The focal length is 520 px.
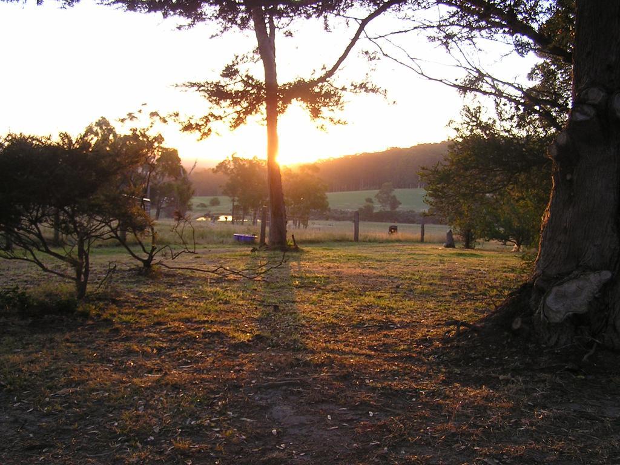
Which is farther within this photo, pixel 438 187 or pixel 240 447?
pixel 438 187

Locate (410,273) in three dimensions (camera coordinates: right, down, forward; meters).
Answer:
(2.13, 0.88, 10.94)

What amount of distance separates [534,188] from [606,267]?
5.85m

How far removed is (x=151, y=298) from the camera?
7.31 metres

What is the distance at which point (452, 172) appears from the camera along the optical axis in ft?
32.6

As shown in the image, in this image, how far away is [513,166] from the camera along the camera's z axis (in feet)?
30.3

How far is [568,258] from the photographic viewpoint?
172 inches

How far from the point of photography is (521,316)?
15.0 ft

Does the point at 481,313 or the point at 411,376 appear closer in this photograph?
the point at 411,376

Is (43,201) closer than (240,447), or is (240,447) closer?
(240,447)

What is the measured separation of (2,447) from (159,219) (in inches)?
2128

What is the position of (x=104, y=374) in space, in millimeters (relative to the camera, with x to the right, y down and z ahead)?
(-1607, 1110, 4051)

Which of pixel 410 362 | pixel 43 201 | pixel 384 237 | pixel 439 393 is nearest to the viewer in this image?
pixel 439 393

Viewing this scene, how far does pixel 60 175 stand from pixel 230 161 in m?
46.5

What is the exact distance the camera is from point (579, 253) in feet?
14.1

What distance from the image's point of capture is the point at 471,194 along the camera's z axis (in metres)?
9.88

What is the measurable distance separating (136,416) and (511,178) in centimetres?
814

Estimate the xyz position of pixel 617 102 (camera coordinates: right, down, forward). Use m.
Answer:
(2.40, -1.01, 4.04)

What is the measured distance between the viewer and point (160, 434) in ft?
10.2

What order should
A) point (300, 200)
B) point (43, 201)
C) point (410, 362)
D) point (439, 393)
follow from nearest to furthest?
point (439, 393), point (410, 362), point (43, 201), point (300, 200)

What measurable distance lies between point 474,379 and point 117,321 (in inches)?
152

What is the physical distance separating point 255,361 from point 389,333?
66.6 inches

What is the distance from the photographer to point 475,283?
9.67m
